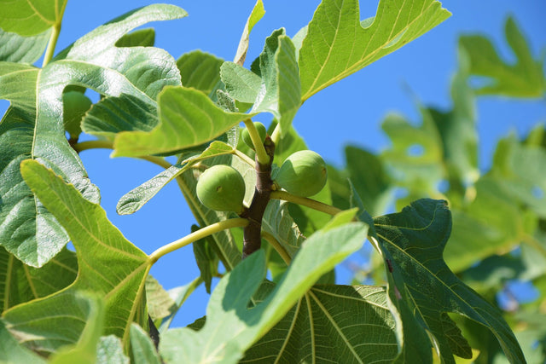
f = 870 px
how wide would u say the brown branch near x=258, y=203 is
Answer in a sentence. To grasp the brown branch near x=258, y=203, the gripper must open about 0.010 m.
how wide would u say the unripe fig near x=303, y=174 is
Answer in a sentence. To grasp the unripe fig near x=303, y=174, the gripper must open about 0.029 m.
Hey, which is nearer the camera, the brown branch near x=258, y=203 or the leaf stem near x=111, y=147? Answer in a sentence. Comparing how far the brown branch near x=258, y=203 and the leaf stem near x=111, y=147 are from the camera, the nearer is the brown branch.
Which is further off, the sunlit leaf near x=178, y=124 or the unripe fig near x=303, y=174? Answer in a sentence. Of the pair the sunlit leaf near x=178, y=124 and the unripe fig near x=303, y=174, the one farther out is the unripe fig.
